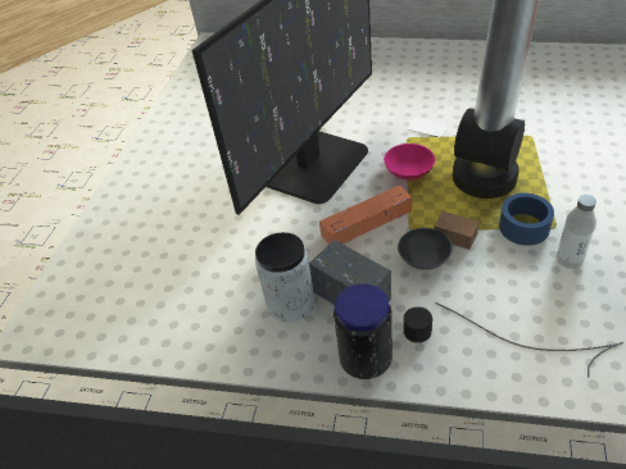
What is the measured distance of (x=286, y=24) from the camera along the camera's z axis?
1097 mm

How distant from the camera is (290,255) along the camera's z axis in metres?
0.986

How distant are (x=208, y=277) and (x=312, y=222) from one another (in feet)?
0.777

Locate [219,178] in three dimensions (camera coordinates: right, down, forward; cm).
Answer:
(-20.6, -12.4, 137.8)

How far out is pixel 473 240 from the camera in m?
1.156

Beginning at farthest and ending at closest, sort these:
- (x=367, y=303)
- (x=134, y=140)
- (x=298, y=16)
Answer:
(x=134, y=140), (x=298, y=16), (x=367, y=303)

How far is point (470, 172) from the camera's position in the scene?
125.3cm

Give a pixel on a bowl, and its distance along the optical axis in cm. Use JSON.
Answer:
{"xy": [409, 160], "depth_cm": 134.5}

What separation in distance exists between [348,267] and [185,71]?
94.6 cm

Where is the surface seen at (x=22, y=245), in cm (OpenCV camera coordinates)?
(-115.2, 4.5, 252.2)

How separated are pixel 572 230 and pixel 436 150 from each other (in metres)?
0.422

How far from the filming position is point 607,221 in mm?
1166

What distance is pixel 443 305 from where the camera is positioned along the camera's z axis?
106.1cm

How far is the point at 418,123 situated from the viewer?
4.747ft

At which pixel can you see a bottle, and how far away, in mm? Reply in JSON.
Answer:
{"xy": [577, 233], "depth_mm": 1030}

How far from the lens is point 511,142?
1.145m

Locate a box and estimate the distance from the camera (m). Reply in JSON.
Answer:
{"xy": [345, 272], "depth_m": 1.038}

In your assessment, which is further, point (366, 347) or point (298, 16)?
point (298, 16)

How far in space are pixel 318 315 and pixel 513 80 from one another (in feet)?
1.858
